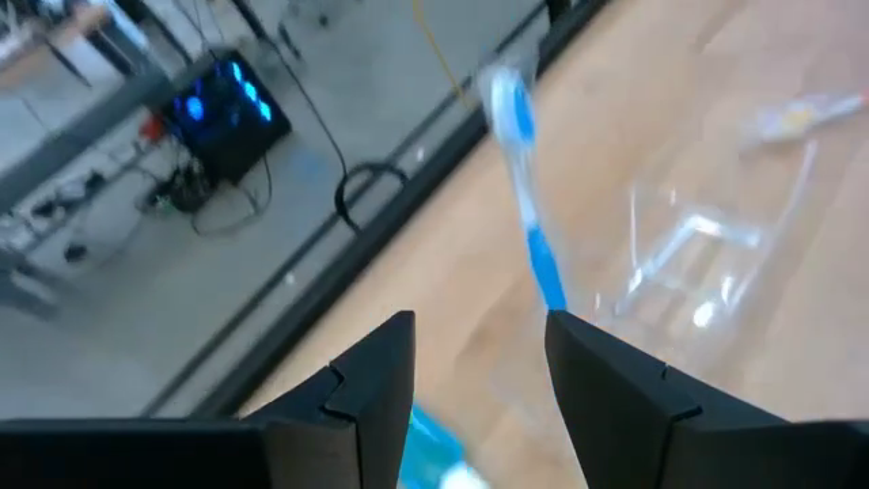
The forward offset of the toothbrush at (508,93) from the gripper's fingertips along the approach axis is 3.6 inches.
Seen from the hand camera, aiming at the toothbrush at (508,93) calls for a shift up.
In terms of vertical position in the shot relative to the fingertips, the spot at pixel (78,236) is further up.
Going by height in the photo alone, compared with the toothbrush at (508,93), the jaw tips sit lower.
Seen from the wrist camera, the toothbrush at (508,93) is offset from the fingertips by 0.7 inches right.
